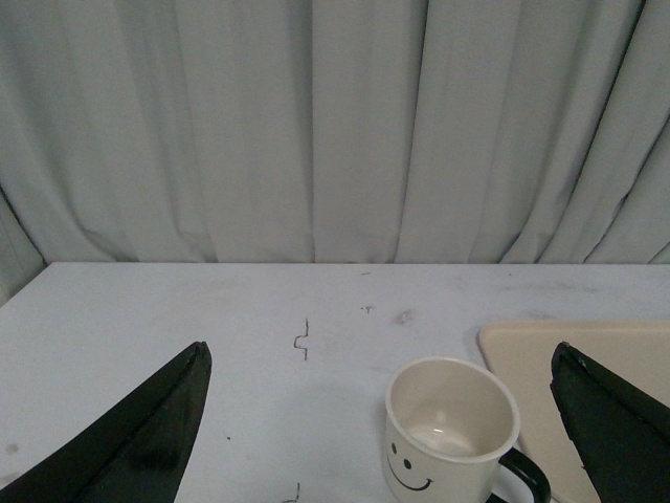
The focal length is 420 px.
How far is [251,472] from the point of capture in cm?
34.6

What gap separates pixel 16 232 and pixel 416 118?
55.4 centimetres

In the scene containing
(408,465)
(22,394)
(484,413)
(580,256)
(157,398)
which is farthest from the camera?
(580,256)

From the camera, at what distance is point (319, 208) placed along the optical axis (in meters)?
0.551

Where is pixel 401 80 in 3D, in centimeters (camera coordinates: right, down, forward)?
(7.4, -19.5, 45.7)

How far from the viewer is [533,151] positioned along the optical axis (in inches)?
20.60

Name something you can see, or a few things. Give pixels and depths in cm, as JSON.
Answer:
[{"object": "mug", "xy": [450, 424], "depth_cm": 38.1}]

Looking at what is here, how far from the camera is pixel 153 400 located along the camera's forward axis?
0.077 meters

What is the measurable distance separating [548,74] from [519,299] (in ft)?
0.907

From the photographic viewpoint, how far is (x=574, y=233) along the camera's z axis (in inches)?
23.06

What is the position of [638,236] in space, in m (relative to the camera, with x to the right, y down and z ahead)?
(0.435, -0.031, 0.593)

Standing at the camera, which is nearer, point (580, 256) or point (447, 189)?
point (447, 189)

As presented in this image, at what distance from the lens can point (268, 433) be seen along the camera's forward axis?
0.378 meters

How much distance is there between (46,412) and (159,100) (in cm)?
34.6

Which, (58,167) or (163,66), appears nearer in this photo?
(163,66)

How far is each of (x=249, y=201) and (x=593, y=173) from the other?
17.28 inches

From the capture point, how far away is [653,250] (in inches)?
24.25

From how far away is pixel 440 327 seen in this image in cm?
50.6
